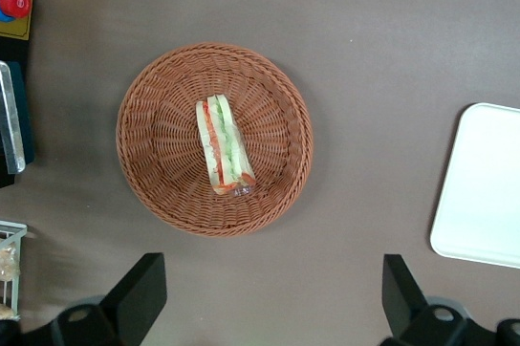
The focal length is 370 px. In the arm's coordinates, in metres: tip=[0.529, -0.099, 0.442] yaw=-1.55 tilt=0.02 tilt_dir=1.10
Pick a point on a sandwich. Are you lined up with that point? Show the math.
Sandwich: pixel (225, 146)
Spot straight below the gripper: (299, 134)
Error right in the image ~ -0.100 m
Error up in the image ~ -0.008 m
Image right, in the arm's axes = (cos(yaw), sin(yaw)) = (cos(-1.55), sin(-1.55)) = (0.021, -1.000)
Image up, in the arm's axes = (-sin(yaw), cos(yaw)) = (1.000, 0.021)
Move = error right * image right + error up * image up = -0.100 * (0.021, -1.000) + (-0.008) * (1.000, 0.021) = (-0.010, 0.100) m
New position = tip + move = (0.529, -0.099) + (-0.010, 0.100) = (0.519, 0.001) m
Length of the move = sqrt((-0.010)**2 + 0.100**2) = 0.100 m
Lined up (within 0.02 m)? 0.100 >= 0.02, so no
